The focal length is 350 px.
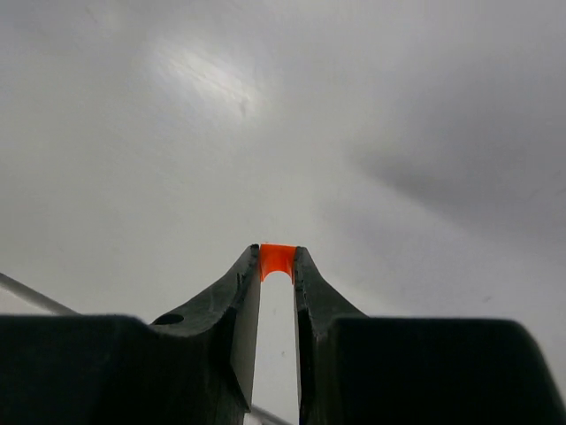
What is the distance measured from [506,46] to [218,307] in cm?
19.6

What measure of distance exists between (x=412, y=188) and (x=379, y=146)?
0.035m

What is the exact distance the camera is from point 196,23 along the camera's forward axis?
0.205m

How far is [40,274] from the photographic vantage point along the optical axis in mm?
339

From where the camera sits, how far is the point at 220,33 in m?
0.205

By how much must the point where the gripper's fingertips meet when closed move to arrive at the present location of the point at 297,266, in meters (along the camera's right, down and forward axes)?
(0.008, 0.000, -0.032)

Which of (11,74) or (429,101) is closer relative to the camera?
(429,101)

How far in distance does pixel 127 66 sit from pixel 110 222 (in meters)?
0.130

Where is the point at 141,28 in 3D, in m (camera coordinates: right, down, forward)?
(-0.092, -0.112, 0.212)

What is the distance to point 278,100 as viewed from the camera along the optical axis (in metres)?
0.216

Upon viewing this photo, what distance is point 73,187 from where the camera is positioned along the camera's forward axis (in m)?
0.280

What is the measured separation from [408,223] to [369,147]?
0.199ft

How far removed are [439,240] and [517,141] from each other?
78 millimetres

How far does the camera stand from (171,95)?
0.749ft

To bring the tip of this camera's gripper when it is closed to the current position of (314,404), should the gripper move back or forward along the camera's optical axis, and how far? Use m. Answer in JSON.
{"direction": "back", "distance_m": 0.092}

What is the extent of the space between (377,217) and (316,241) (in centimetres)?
4.8

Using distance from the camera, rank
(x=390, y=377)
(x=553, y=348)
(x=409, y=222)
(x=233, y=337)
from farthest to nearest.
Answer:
(x=553, y=348)
(x=409, y=222)
(x=233, y=337)
(x=390, y=377)

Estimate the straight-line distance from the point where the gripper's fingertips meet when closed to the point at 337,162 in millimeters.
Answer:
99

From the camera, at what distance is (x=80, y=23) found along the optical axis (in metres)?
0.218

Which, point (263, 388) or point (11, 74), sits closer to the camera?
point (11, 74)

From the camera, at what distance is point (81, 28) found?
0.219 m

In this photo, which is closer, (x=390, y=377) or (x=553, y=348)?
(x=390, y=377)

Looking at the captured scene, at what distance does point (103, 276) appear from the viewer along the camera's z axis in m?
0.322

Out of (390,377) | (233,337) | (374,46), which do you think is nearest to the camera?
(390,377)

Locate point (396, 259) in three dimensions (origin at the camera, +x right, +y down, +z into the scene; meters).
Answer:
(0.077, 0.036, 0.252)

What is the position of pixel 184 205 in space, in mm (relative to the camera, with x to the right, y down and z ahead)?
(-81, -4, 267)

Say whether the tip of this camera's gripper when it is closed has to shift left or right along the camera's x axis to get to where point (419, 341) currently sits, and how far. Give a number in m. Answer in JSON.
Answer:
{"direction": "right", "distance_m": 0.018}
